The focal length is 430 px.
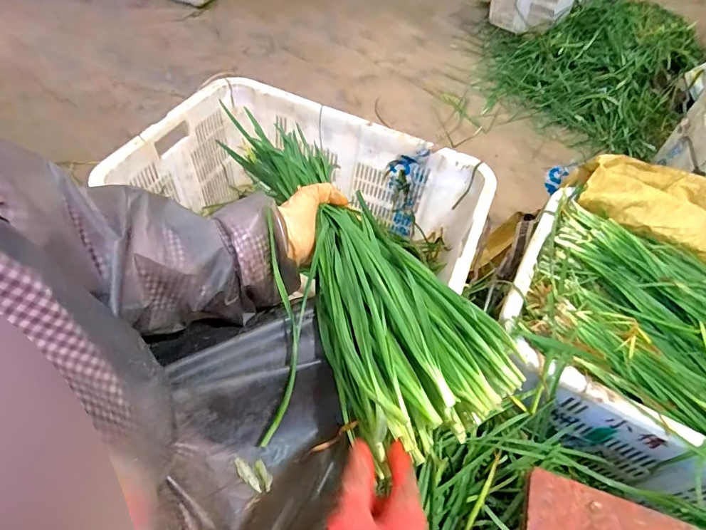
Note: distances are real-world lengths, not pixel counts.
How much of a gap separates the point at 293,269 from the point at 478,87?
1.691 meters

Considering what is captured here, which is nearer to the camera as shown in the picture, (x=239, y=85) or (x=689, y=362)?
(x=689, y=362)

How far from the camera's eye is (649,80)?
1809 mm

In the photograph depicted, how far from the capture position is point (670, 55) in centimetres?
182.6

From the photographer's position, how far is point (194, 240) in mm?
413

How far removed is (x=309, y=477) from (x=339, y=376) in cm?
10.2

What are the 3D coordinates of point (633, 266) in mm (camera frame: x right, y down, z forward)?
(508, 2, 779)

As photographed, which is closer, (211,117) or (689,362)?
(689,362)

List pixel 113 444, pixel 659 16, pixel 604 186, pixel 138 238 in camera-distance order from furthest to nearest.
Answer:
pixel 659 16 > pixel 604 186 > pixel 138 238 > pixel 113 444

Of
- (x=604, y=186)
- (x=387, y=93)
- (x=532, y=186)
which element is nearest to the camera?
(x=604, y=186)

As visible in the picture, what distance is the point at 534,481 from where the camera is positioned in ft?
1.665

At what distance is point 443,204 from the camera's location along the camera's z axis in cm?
102.5

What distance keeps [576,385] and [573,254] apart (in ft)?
0.944

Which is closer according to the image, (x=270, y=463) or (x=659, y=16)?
(x=270, y=463)

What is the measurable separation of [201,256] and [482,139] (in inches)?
56.86

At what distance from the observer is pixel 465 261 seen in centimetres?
74.8

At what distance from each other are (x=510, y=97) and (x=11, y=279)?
1.932 m

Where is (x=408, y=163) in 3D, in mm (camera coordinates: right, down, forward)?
(127, -233, 987)

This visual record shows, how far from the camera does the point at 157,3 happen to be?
186.9 cm

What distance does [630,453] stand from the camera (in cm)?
68.2

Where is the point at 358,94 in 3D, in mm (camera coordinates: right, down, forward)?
(21, -665, 1678)

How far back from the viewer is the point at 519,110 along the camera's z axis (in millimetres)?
1764

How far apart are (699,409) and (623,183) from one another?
19.31 inches
